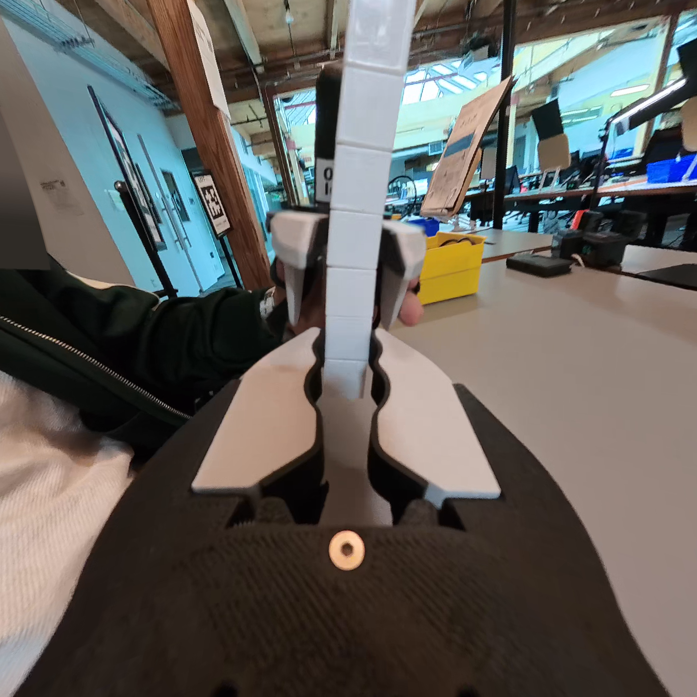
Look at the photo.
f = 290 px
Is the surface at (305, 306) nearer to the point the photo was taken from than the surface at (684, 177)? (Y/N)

Y

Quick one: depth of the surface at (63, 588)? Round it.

17cm

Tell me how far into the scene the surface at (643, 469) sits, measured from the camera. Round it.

20cm

